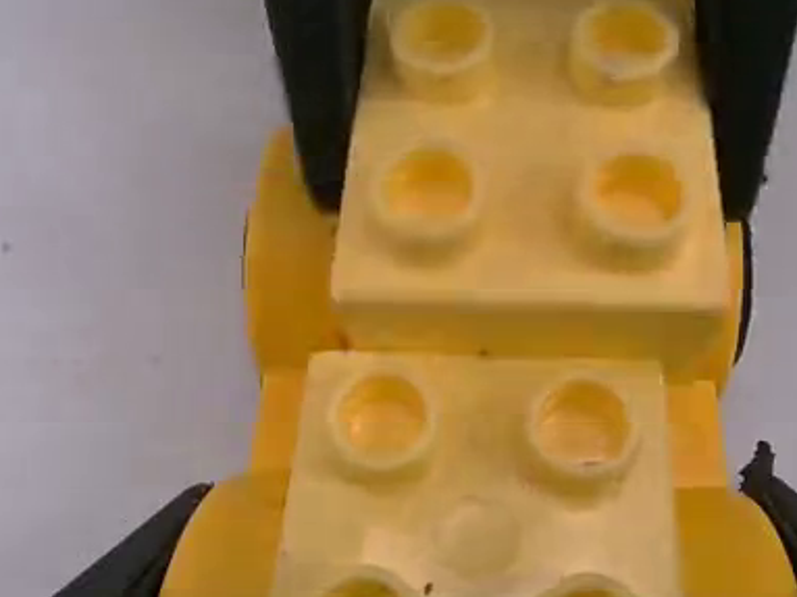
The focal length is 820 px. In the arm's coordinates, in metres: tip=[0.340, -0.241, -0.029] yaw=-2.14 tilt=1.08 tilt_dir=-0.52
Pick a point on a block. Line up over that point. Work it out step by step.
Block: at (475, 566)
Where the gripper would land: (481, 525)
Gap right in the image ≈ 0.002 m
Gap up in the image ≈ -0.012 m
Image right, in the arm's axes = (cos(yaw), sin(yaw)) = (cos(-2.14), sin(-2.14)) = (-0.539, -0.842)
Image up, in the arm's axes = (-sin(yaw), cos(yaw)) = (0.842, -0.539)
Move = gap right × image right + gap up × image up = 0.002 × (-0.539, -0.842) + (-0.012) × (0.842, -0.539) = (-0.011, 0.005) m
New position = tip + move = (0.340, -0.241) + (-0.011, 0.005) = (0.329, -0.236) m
Distance to move = √((-0.011)² + 0.005²) = 0.012 m
Lined up before the move (within 0.02 m)? 0.012 < 0.02, so yes
